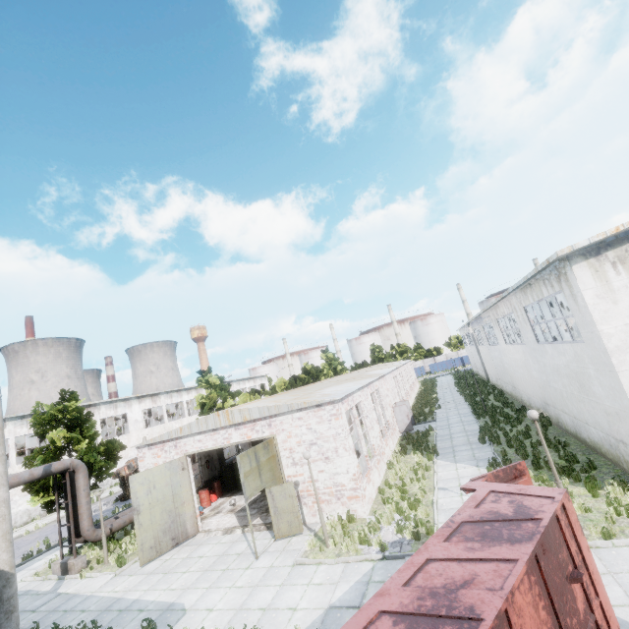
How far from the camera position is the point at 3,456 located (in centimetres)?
1193

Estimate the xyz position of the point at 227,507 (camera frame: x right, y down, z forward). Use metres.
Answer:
(-5.23, 11.61, 18.91)

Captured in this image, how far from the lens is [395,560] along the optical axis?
10016 mm

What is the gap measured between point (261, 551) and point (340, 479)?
420 centimetres

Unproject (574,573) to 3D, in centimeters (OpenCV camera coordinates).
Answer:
(392, 391, 475)

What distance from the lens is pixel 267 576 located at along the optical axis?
10984mm

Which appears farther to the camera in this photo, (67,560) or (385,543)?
(67,560)

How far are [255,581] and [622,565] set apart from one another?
415 inches

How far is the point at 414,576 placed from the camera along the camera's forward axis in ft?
14.7

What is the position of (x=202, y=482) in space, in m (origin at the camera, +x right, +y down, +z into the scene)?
(-7.66, 11.51, 21.59)

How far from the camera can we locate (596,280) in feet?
34.0

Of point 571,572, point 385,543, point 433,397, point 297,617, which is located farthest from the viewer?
point 433,397

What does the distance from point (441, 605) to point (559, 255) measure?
10.7 metres

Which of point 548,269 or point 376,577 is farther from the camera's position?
point 548,269

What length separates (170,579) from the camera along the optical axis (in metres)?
12.5

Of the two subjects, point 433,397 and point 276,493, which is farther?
point 433,397

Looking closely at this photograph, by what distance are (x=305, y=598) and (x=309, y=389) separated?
497 inches

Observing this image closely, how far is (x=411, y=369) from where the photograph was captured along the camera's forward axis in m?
53.7

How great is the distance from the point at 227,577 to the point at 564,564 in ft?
37.3

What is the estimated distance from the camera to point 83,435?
60.7ft

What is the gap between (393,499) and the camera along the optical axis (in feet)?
47.1

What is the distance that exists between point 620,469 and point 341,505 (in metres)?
10.9

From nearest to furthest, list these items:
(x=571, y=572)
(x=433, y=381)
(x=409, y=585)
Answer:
(x=409, y=585) → (x=571, y=572) → (x=433, y=381)
